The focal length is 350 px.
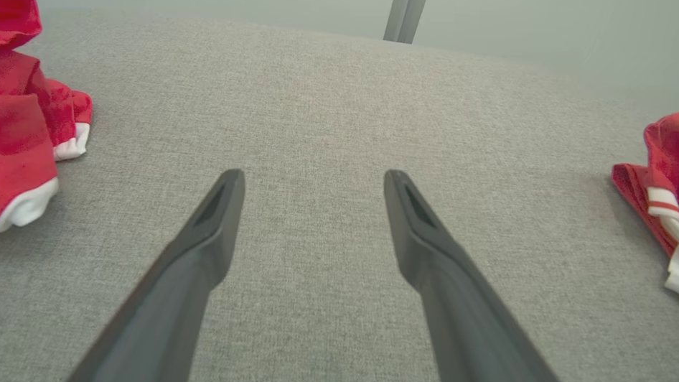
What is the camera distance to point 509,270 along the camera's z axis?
202mm

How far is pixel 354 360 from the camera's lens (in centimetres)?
16.0

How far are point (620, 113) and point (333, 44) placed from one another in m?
0.292

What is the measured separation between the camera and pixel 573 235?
228 mm

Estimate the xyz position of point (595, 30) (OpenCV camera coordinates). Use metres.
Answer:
(0.551, -0.346, 0.775)

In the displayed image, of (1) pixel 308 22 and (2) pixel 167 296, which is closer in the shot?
(2) pixel 167 296

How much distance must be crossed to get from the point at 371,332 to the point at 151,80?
239 mm

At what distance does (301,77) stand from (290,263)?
0.182 metres

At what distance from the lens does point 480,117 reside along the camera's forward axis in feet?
0.985

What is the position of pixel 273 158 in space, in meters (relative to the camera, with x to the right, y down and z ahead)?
(-0.043, -0.021, 0.224)

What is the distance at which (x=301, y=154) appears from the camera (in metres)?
0.231

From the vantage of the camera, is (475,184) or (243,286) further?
(475,184)

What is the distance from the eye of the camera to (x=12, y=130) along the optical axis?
15.7 cm

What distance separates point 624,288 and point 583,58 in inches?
31.44

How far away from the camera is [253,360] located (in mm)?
151

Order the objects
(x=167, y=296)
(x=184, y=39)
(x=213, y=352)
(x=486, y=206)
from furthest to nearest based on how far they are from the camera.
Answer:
(x=184, y=39), (x=486, y=206), (x=213, y=352), (x=167, y=296)

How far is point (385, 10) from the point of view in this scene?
713 millimetres

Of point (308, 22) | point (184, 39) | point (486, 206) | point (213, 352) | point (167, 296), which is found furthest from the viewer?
point (308, 22)

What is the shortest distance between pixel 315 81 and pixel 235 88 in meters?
0.070

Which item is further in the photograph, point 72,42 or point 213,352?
point 72,42

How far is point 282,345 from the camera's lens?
0.157 meters

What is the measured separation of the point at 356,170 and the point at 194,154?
0.340ft

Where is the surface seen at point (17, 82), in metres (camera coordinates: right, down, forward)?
(-0.170, -0.057, 0.162)
